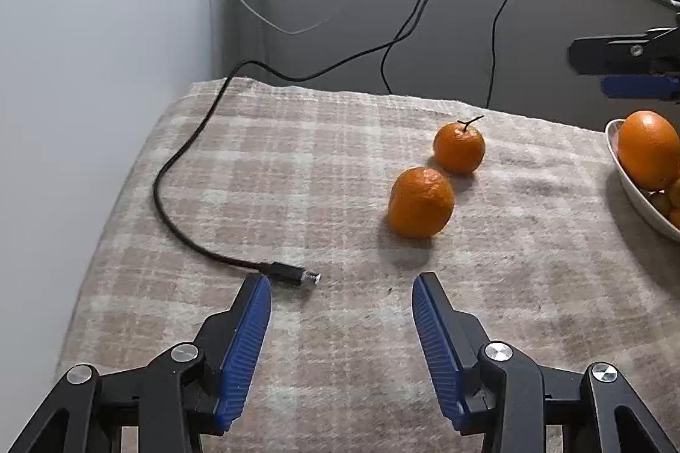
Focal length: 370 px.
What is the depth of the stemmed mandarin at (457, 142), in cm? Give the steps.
Physical size ≈ 3.8 cm
Edges: (455, 121), (461, 176)
Size in the image = √((461 − 455)² + (176 − 121)²) = 55 px
Distance = focal length × physical size ÷ size in the image = 370 × 3.8 ÷ 55 = 25.6 cm
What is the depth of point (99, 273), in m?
0.166
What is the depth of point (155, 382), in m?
0.064
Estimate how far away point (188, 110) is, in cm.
27.3
